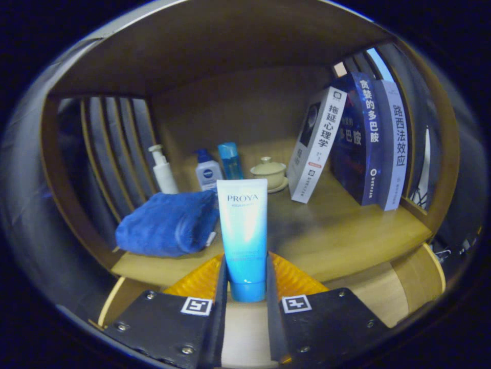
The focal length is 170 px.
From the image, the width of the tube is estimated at three centimetres.
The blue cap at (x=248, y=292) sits eleven centimetres from the camera.
